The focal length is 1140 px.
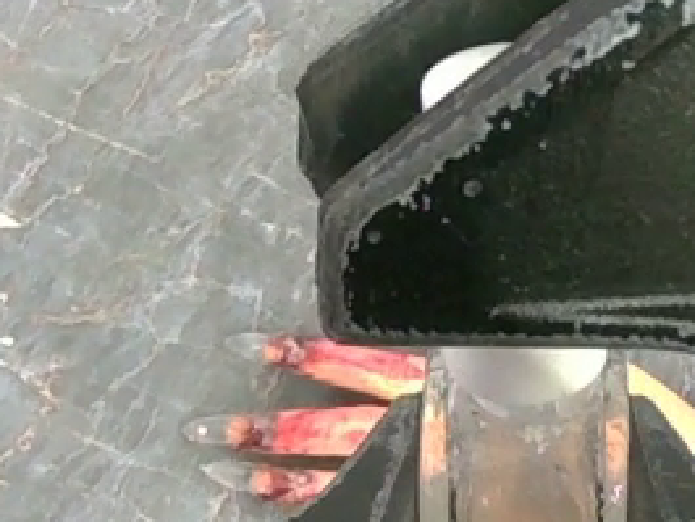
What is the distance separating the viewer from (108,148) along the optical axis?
42.7 cm

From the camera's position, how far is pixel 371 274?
88 millimetres

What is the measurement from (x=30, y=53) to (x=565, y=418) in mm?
361

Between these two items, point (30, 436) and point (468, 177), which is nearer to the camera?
point (468, 177)

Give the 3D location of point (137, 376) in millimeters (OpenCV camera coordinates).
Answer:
(-69, 39, 400)

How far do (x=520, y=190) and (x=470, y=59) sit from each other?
0.02 m

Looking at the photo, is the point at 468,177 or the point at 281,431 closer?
the point at 468,177

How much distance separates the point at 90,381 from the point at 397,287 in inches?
12.68

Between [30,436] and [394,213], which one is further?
[30,436]

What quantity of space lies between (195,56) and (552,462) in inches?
13.88

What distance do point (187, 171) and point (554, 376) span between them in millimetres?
332

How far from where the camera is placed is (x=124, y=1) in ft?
1.47

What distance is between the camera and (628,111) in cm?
8.2

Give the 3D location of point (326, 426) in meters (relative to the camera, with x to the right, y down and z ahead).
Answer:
(-0.006, 0.055, 0.381)

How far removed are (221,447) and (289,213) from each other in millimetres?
90

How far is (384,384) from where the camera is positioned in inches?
15.45

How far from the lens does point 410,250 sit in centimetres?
8.7

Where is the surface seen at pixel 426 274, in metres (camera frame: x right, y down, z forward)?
(0.006, 0.001, 0.089)

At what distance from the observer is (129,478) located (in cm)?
38.8

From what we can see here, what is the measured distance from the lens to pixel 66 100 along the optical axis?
1.412ft

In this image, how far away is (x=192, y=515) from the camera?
1.267 ft
